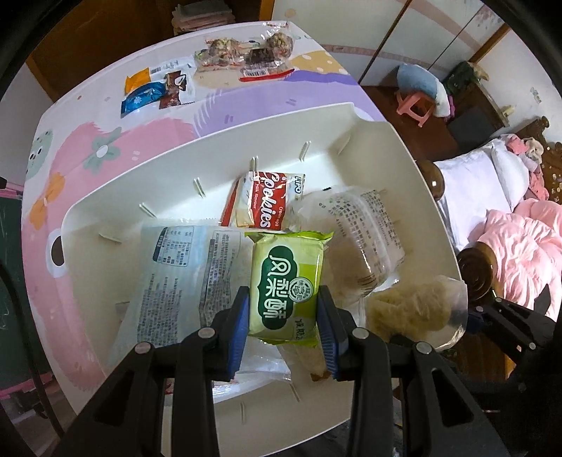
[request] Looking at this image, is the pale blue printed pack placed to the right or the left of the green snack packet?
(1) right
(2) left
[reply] 2
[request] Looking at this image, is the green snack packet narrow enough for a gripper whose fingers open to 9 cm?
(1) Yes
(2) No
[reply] 1
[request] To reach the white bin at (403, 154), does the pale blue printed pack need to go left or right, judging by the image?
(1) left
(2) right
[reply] 2
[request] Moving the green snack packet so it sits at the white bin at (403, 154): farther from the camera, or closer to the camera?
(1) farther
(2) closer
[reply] 1
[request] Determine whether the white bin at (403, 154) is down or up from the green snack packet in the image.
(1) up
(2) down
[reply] 1
